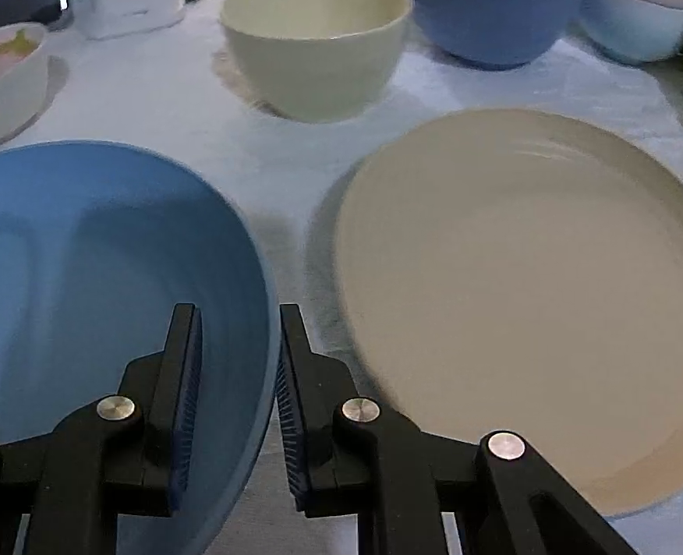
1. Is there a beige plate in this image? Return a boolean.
True
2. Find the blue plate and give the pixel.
(23,328)
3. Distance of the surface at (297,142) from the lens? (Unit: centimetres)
About 26.7 cm.
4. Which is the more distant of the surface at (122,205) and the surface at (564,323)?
The surface at (564,323).
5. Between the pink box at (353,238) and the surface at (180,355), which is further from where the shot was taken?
I'd need a view that shows the pink box, and this one doesn't.
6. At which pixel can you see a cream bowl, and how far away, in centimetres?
(313,47), 21.8 cm
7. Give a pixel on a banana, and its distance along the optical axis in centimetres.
I can't spot any banana.
